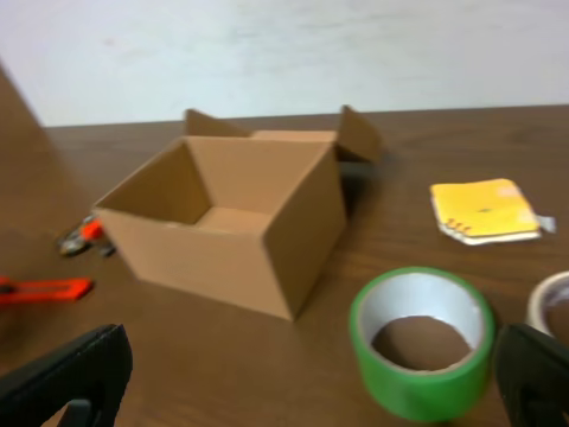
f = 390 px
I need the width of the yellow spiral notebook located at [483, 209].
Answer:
8.1 centimeters
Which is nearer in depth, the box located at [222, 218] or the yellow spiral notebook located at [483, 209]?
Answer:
the yellow spiral notebook
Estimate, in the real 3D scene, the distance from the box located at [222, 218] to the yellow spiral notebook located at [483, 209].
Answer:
28.8 centimeters
